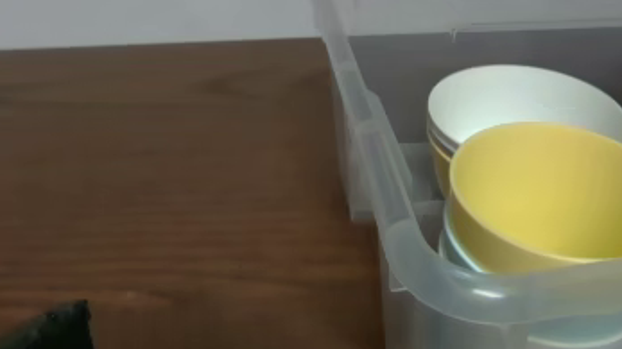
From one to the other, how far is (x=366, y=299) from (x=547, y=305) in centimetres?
17.9

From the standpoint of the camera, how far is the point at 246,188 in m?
0.406

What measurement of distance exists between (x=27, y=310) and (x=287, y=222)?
0.149 meters

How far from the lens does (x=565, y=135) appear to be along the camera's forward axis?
0.698 feet

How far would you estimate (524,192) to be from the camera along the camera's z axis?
0.222 meters

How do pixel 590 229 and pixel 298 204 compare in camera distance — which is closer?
pixel 590 229

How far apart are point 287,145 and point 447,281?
30.4 cm

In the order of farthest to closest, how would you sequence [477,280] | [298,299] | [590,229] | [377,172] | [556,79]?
1. [556,79]
2. [298,299]
3. [590,229]
4. [377,172]
5. [477,280]

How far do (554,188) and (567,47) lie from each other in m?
0.223

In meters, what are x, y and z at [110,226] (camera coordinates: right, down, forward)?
(-0.123, 0.031, 0.377)

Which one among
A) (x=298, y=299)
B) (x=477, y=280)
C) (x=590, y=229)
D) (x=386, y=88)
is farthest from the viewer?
(x=386, y=88)

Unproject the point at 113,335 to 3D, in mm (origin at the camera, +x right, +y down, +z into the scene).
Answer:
(-98, 80, 310)

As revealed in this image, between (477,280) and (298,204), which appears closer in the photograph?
(477,280)

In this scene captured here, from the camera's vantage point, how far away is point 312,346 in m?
0.300

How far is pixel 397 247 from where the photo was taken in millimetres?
164

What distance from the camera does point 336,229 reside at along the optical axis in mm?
369

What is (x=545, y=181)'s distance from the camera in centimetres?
22.0

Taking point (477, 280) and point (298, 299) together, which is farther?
point (298, 299)

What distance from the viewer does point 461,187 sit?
20.1 cm

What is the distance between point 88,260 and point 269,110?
0.644ft

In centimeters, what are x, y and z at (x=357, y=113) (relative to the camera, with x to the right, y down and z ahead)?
(1.8, -2.3, 22.0)

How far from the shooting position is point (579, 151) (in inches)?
8.34

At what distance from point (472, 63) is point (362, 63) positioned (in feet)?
0.261
